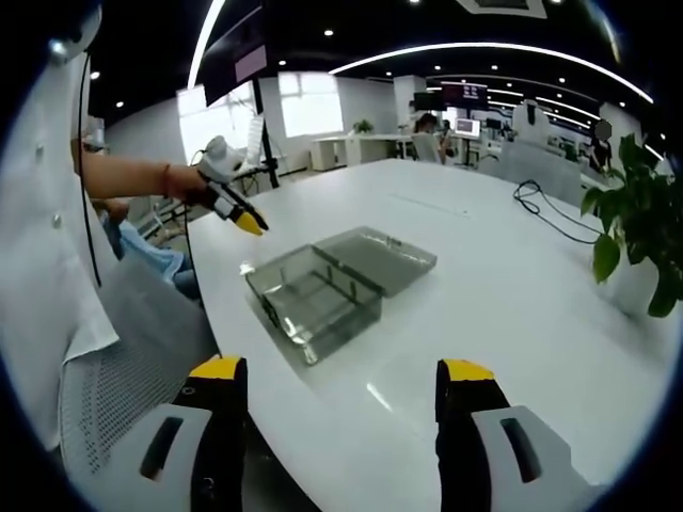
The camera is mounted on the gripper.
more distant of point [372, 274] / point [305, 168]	point [305, 168]
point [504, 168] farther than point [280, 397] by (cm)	62.9
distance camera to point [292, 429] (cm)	16.4
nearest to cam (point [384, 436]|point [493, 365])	point [384, 436]
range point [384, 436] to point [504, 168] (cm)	117.8
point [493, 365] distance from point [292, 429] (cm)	21.6
